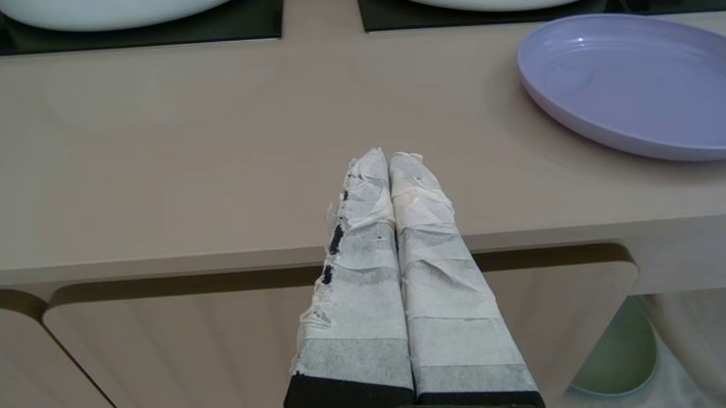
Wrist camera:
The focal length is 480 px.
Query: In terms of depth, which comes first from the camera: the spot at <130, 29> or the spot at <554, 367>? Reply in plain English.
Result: Pretty sure it's the spot at <554, 367>.
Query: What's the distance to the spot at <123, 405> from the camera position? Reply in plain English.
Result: I'd estimate 38.3 centimeters.
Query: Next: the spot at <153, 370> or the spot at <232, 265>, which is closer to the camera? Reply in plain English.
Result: the spot at <232, 265>
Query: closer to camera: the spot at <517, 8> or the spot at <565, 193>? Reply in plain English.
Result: The spot at <565, 193>, it seems.
